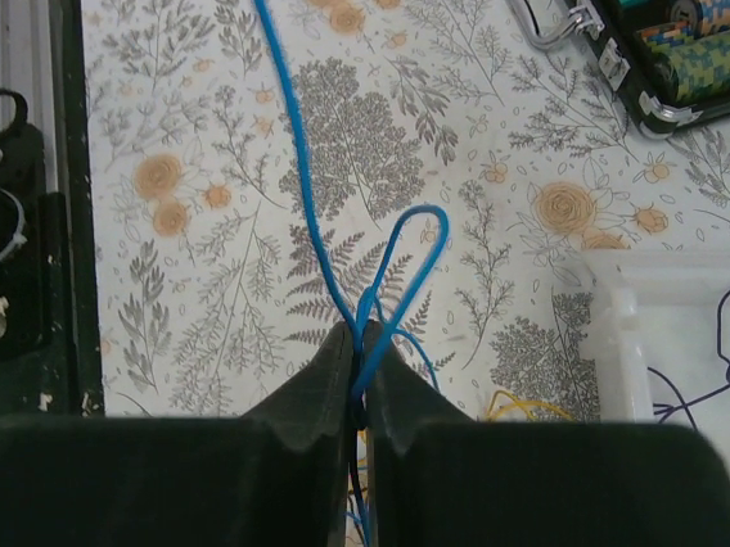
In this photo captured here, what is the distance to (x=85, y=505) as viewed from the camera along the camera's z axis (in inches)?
1.23

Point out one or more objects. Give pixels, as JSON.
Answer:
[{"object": "yellow cable", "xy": [521, 405]}, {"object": "thin black wire", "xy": [720, 338]}, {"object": "strand", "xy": [294, 122]}]

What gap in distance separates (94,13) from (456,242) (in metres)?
0.401

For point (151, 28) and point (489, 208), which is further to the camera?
point (151, 28)

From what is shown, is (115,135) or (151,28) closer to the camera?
(115,135)

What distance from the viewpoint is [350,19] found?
1.377ft

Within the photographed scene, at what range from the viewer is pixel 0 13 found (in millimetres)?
483

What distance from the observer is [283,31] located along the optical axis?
0.425 m

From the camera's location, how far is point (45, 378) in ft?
1.158

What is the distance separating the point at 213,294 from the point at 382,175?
14.7cm

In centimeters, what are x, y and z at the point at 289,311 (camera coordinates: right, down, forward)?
(-5.1, 2.6, 34.2)

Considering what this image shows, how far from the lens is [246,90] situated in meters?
0.408

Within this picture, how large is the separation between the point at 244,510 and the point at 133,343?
1.160 feet

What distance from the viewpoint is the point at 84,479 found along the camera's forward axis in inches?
1.27

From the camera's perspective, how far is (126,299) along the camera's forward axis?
36.0cm

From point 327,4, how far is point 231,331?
290 mm

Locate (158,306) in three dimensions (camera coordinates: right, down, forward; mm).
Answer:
(-145, 23, 355)

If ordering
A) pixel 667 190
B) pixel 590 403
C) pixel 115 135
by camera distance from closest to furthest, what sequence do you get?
pixel 590 403 → pixel 667 190 → pixel 115 135
